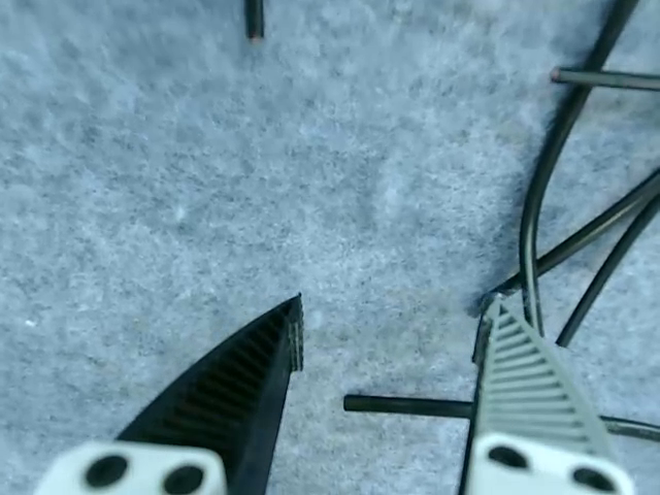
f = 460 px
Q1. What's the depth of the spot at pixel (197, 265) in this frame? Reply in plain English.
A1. The z-distance from the camera to the spot at pixel (197, 265) is 129 millimeters.

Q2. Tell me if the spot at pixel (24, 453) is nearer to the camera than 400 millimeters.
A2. Yes.

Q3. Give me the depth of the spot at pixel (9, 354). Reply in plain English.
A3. The distance from the camera to the spot at pixel (9, 354) is 145 millimeters.

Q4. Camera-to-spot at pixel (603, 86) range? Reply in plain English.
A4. In camera coordinates, the spot at pixel (603, 86) has a depth of 104 millimeters.

